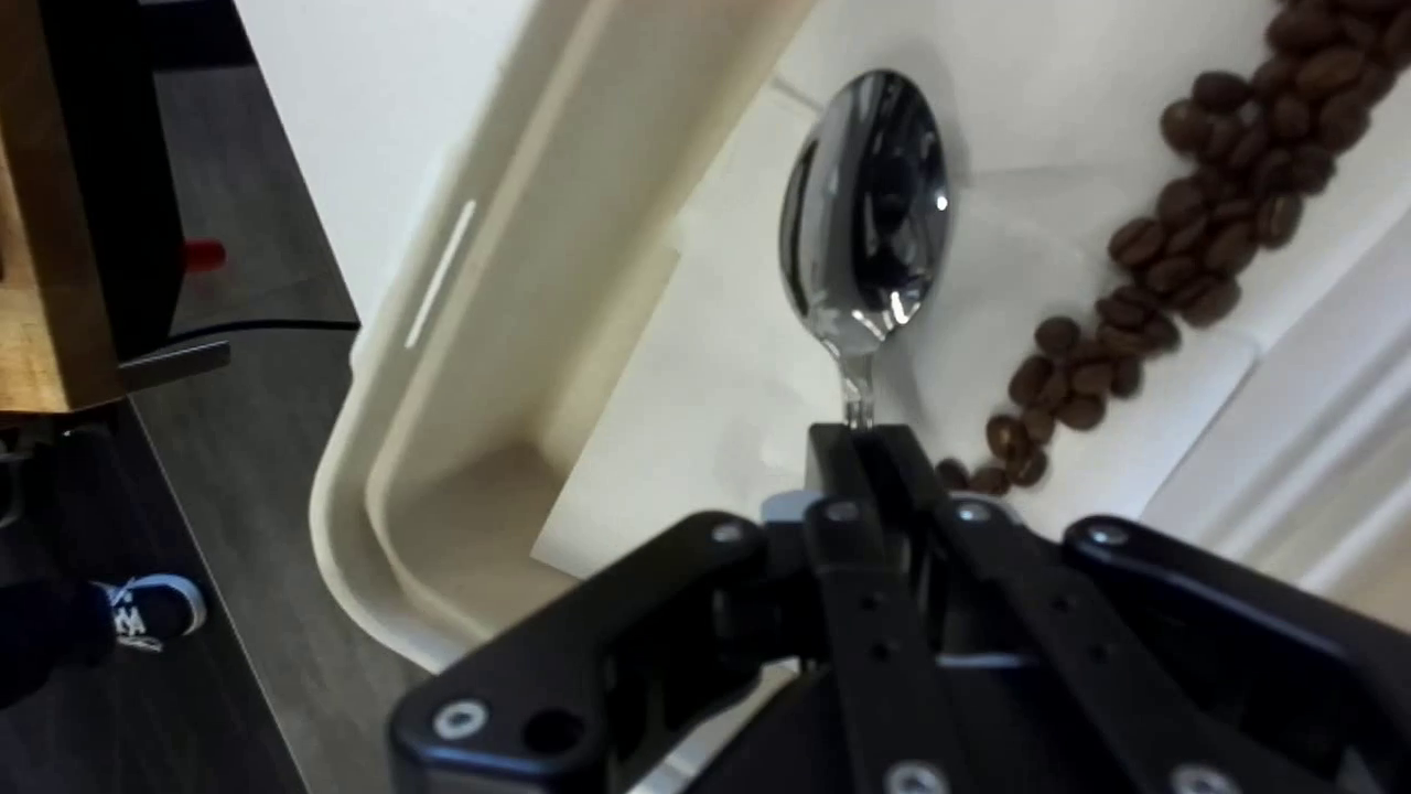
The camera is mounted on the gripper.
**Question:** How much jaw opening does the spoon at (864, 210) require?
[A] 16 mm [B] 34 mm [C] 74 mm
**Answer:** B

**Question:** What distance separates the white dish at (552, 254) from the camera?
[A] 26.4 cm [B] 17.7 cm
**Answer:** B

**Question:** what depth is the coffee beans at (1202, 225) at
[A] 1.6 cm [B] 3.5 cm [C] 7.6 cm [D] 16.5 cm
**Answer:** D

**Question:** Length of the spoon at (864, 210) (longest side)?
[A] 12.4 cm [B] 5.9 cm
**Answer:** B

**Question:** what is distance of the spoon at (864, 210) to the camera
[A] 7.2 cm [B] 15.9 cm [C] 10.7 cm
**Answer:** B

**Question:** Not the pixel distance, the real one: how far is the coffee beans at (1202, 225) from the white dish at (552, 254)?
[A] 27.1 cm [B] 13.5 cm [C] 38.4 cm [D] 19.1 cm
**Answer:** B

